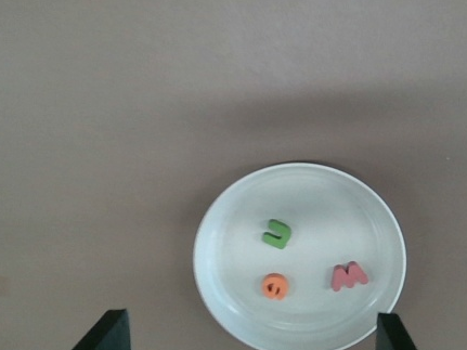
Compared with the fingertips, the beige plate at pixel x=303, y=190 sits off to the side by 3.1 centimeters right.
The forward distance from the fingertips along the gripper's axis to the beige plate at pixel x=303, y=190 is 23.8 centimeters.
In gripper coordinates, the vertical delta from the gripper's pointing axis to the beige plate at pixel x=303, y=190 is 1.2 centimeters up.
